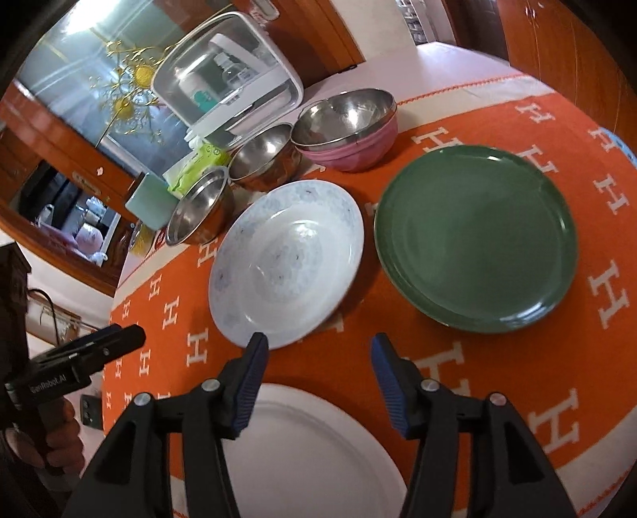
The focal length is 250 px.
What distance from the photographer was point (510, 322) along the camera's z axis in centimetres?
11.9

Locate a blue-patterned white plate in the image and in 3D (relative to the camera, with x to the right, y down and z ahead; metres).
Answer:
(287,262), at (-0.032, -0.012, 0.243)

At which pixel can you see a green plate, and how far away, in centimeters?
[477,238], 15.9 centimeters

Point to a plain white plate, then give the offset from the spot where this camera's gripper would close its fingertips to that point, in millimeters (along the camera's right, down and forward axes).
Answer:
(311,450), offset (-8, 99, 23)

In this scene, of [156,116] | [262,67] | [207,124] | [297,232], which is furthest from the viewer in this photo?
[156,116]

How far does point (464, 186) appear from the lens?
7.00 inches

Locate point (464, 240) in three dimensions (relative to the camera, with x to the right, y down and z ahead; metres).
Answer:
(0.113, -0.026, 0.164)

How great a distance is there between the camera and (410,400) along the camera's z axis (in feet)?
0.228

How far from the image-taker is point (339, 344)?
7.38 inches

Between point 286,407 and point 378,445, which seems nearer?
point 378,445

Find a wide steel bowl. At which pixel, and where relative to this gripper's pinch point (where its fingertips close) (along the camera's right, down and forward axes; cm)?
[198, 212], offset (-21.2, -14.4, 25.0)

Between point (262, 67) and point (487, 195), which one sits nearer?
point (487, 195)

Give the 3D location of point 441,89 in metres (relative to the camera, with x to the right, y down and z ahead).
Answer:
(0.188, -0.284, 0.259)

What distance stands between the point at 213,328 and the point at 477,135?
38.6 cm

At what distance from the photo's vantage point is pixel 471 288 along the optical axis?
149 mm

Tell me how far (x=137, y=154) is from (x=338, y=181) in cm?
68.8

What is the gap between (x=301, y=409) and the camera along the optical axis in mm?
161

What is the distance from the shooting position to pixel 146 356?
1.066ft

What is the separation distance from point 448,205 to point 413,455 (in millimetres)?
197

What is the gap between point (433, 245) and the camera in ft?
0.576

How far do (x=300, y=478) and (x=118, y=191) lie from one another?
0.974 metres

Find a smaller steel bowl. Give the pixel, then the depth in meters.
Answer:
[264,155], 0.312 meters
